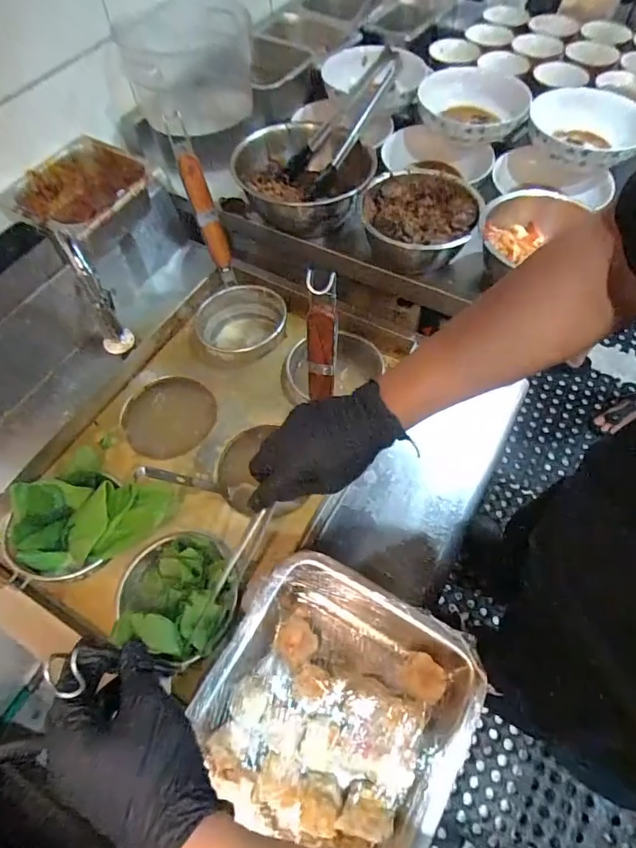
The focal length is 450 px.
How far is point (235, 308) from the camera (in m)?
0.584
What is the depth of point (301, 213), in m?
0.632
